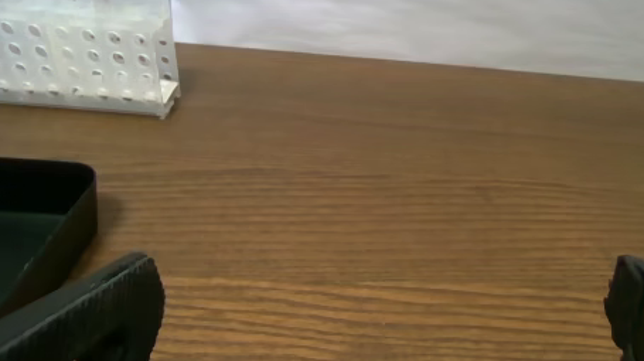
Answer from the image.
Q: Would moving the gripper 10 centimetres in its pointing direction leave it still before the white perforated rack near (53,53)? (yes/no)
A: Yes.
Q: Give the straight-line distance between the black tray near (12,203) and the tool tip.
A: 34.3 centimetres.
